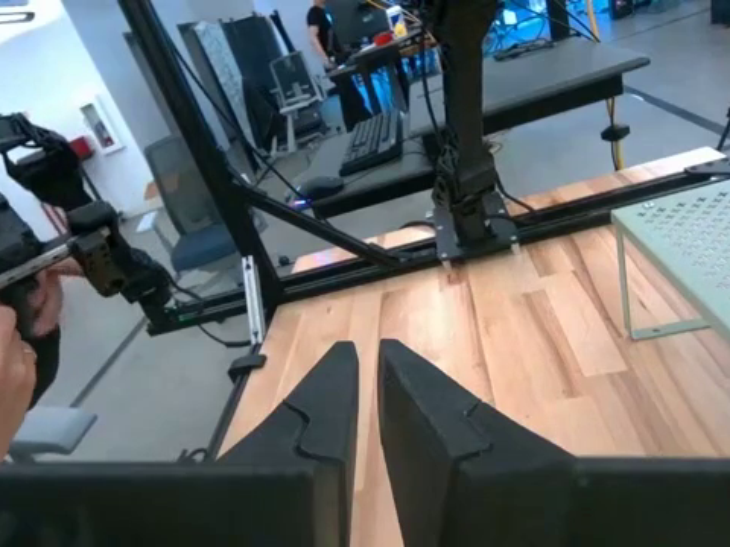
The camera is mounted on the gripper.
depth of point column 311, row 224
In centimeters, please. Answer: around 80.9 cm
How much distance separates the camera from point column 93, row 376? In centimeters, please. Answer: around 252.5 cm
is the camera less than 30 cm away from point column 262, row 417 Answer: nope
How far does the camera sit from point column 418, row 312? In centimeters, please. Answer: around 72.0 cm
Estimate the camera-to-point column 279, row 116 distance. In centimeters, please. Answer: around 368.3 cm
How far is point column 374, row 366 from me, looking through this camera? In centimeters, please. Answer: around 64.2 cm
